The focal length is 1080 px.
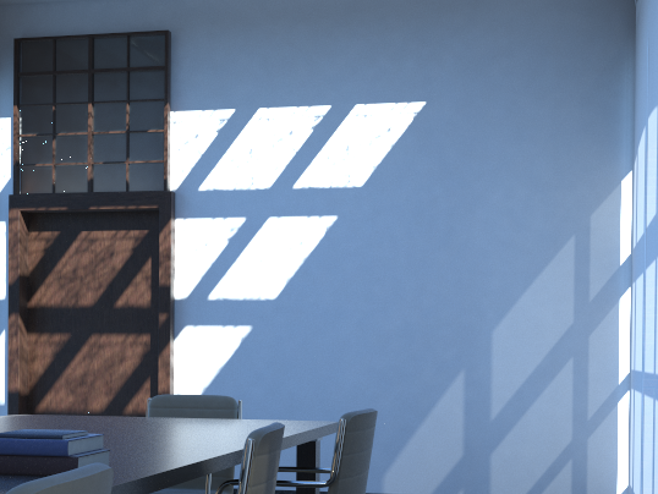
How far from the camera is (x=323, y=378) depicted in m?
8.34

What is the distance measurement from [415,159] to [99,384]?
3.12m

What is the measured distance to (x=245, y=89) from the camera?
343 inches

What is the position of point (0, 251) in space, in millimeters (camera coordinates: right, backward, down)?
(-2710, -9024, 41)

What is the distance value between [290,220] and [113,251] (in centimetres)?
151

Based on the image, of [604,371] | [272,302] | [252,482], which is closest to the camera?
[252,482]

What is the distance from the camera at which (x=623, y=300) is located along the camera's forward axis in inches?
312

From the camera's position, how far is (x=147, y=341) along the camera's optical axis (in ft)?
28.7

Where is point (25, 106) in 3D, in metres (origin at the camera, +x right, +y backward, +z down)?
(-2.48, -9.04, -1.13)

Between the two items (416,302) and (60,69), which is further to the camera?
(60,69)

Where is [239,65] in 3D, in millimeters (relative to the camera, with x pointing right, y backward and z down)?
(-705, -8734, -1412)

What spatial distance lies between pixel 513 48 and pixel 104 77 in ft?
10.6

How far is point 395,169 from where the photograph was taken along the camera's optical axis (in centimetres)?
838

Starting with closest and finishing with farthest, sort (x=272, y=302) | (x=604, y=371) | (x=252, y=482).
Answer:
(x=252, y=482), (x=604, y=371), (x=272, y=302)

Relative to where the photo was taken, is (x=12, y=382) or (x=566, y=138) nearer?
(x=566, y=138)

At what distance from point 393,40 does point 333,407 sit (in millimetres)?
2840

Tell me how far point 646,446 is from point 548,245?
7.32ft

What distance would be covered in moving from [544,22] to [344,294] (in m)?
2.50

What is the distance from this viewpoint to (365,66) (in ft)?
27.9

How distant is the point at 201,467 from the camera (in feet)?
11.1

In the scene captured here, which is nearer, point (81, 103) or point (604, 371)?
point (604, 371)

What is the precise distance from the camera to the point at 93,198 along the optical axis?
8.79 metres

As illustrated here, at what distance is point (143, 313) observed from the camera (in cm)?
876
